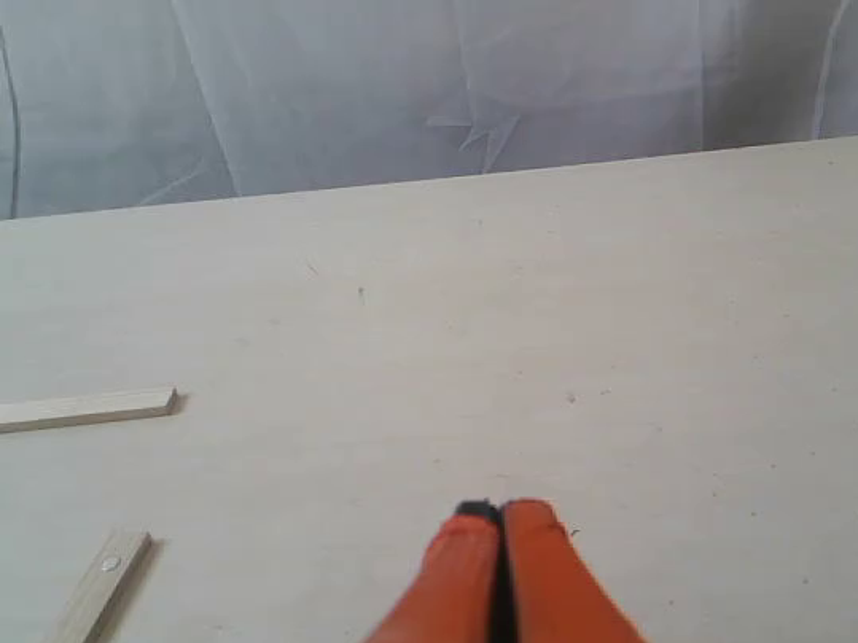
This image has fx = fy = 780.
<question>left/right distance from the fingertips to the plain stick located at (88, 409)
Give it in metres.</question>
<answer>From here, 0.221 metres left.</answer>
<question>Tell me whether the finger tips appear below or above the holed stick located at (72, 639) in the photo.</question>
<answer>The finger tips appear above the holed stick located at (72, 639) in the photo.</answer>
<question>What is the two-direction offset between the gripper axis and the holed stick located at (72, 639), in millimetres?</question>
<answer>The gripper should go 169 millimetres left and 144 millimetres down.</answer>
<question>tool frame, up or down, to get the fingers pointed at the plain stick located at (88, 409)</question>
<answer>In gripper coordinates, pointing straight at the plain stick located at (88, 409) requires the gripper to move down.</answer>
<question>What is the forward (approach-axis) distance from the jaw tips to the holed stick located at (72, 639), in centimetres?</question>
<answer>15.3 centimetres more.</answer>
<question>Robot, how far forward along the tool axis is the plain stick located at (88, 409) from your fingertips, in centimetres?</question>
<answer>Looks like 28.8 centimetres.</answer>
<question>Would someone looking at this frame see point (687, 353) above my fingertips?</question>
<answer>Yes.</answer>
